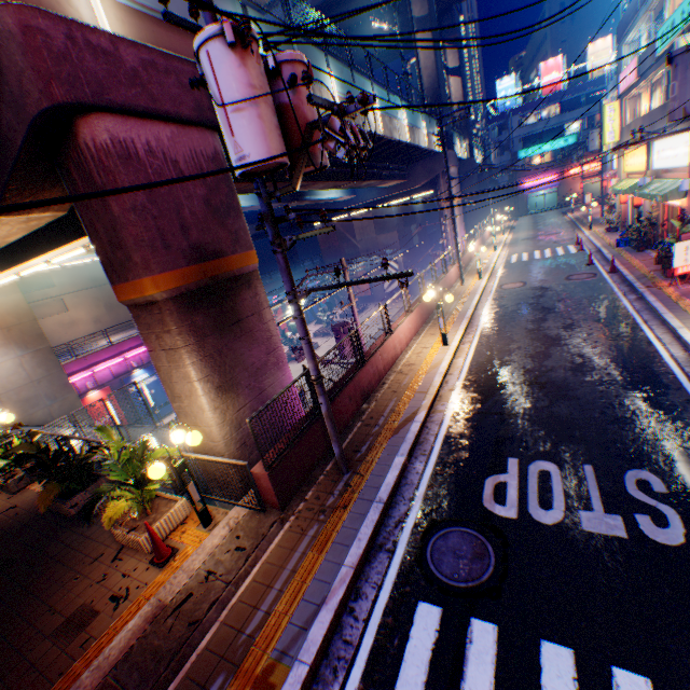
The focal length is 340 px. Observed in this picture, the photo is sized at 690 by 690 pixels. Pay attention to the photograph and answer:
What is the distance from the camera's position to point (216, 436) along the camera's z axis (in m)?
7.94

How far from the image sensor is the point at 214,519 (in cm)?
714

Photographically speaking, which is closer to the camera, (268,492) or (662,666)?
(662,666)

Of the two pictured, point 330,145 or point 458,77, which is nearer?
point 330,145

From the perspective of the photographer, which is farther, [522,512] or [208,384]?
[208,384]

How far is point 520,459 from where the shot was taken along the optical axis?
281 inches

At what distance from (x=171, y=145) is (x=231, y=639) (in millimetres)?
8850

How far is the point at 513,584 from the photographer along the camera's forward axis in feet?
16.2

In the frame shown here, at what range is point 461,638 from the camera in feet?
14.7

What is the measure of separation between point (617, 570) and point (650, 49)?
77.8 feet

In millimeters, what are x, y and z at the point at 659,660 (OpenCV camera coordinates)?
(3512, 3524, 3855)

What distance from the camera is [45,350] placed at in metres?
19.0

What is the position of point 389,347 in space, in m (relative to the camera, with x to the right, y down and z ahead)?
(1.61, 0.10, 12.42)

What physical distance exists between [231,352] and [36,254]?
6.86m

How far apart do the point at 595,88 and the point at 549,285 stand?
50.8 metres

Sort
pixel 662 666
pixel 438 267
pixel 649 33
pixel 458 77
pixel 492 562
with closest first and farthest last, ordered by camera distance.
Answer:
pixel 662 666, pixel 492 562, pixel 649 33, pixel 438 267, pixel 458 77

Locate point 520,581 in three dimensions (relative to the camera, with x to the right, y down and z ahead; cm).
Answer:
(252, 341, 496)

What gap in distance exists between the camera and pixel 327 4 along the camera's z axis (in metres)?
30.9

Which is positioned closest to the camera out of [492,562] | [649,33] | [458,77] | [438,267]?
[492,562]

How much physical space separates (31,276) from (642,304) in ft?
173

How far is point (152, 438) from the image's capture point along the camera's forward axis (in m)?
14.9

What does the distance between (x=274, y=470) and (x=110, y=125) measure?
6994mm

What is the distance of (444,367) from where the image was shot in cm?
1152
